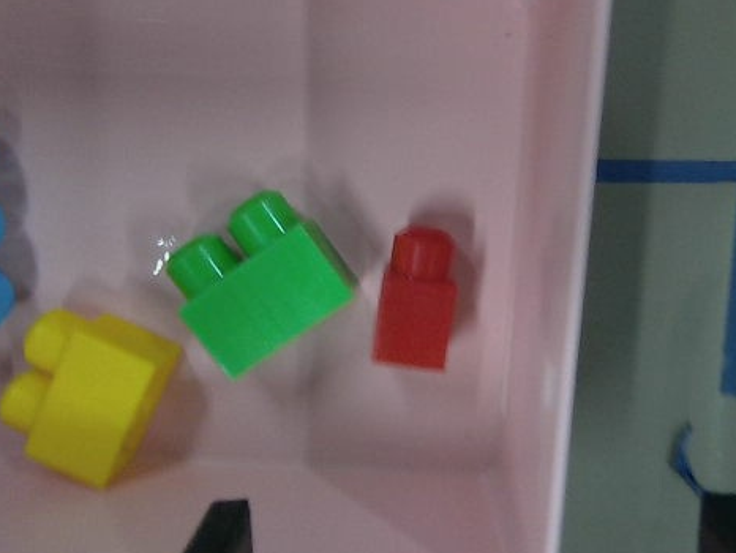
1. Point to the red block, then give the depth in cm.
(417, 300), 31 cm
2. What's the z-distance of pixel (251, 507) from the camera? No need to be exact.
32 cm
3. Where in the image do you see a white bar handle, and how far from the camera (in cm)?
not in the image
